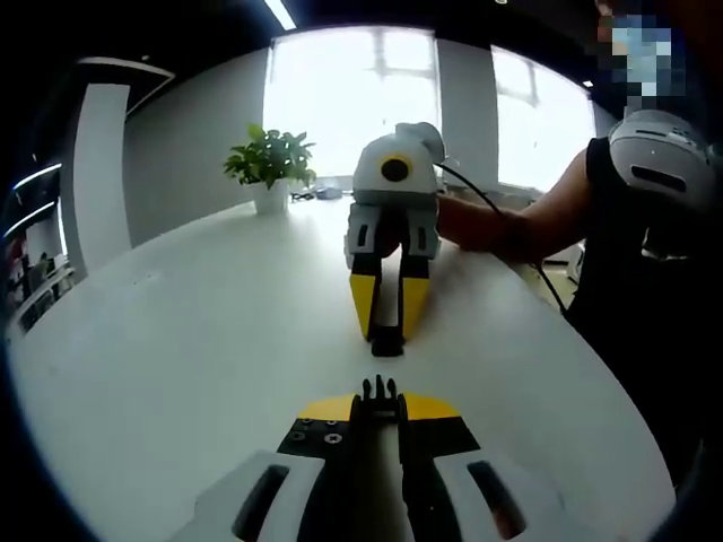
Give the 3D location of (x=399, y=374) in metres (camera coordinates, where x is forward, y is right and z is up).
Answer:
(0.148, 0.018, -0.060)

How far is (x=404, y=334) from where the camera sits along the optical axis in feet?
0.572

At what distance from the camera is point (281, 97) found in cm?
169.2

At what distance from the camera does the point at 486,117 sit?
1.682m

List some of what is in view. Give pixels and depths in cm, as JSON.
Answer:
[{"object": "potted plant", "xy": [269, 167], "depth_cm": 69.7}, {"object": "large white table", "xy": [170, 339], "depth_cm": 16.5}]

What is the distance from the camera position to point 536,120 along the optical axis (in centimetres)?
162.2

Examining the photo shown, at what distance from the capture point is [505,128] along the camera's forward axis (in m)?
1.716

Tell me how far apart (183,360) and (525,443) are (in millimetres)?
248

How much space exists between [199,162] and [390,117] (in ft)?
6.508

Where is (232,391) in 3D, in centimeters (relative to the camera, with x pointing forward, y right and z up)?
(12.7, -9.3, -7.2)

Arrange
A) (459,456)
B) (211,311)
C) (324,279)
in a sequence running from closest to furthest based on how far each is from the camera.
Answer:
(459,456), (211,311), (324,279)

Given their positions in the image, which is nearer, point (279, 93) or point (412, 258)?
point (412, 258)

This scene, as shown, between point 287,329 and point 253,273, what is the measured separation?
0.148 metres

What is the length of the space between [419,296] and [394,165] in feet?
0.345

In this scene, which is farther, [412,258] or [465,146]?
[465,146]

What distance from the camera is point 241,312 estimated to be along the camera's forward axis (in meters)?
0.213

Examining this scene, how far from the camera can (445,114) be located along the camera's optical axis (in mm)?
1706

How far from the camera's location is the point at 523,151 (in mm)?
1802
